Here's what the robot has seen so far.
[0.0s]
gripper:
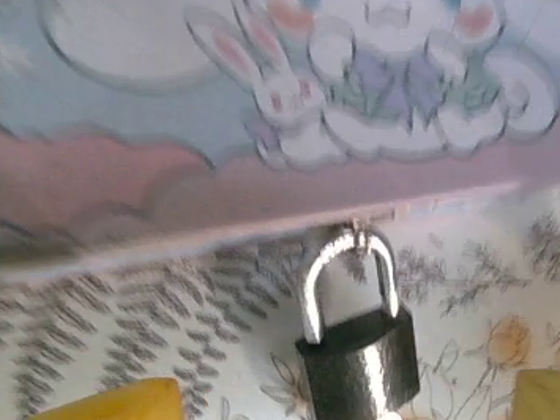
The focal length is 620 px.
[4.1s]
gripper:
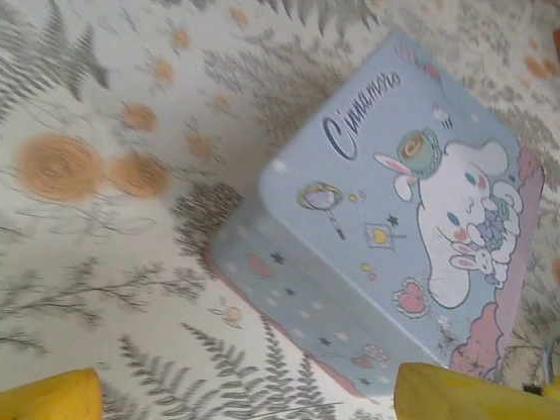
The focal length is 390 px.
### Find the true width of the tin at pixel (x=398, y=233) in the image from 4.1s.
about 13 cm

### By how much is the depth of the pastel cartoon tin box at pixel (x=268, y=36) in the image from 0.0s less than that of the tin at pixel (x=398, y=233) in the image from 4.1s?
5 cm

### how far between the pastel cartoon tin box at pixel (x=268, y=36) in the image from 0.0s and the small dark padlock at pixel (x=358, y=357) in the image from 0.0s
about 8 cm

